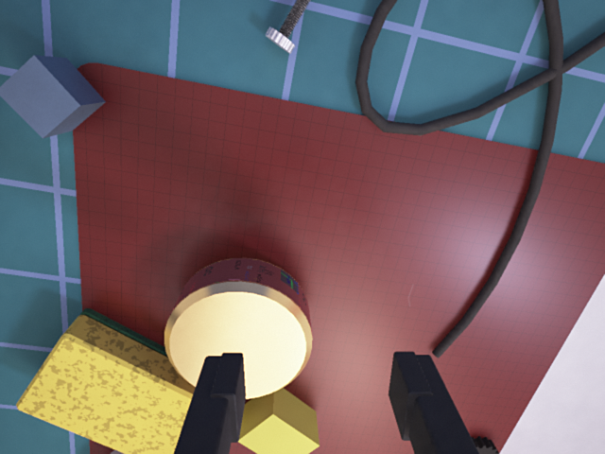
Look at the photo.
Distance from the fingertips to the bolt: 158 millimeters.
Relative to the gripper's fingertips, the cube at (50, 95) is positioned 116 millimeters to the left, 112 millimeters up and 50 millimeters forward.
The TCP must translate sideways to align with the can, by 39 millimeters to the left.
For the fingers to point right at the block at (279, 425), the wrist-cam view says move down.
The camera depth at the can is 196 millimeters.
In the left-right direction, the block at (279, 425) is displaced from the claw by 21 millimeters to the left.
